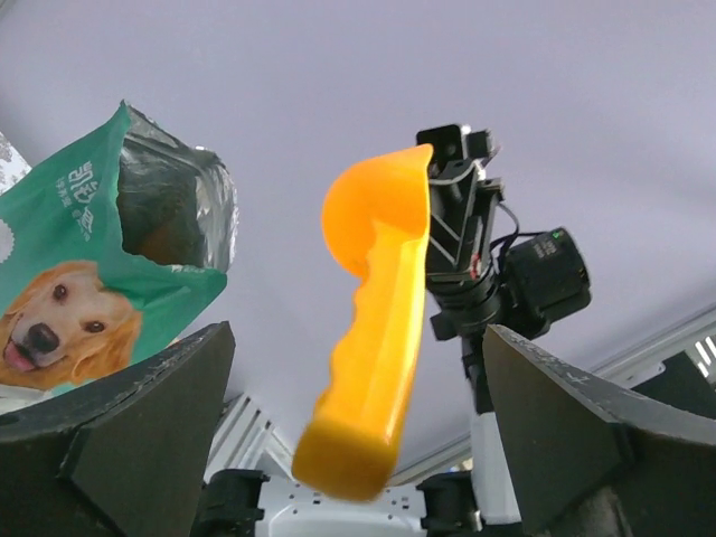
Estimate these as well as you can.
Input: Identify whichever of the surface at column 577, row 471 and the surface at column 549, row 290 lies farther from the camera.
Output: The surface at column 549, row 290
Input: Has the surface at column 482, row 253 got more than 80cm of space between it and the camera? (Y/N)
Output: N
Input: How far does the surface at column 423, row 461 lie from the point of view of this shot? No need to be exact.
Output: 88cm
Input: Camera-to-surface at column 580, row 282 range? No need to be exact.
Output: 39cm
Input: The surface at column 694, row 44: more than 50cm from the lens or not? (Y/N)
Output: Y
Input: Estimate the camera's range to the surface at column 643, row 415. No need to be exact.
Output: 8cm
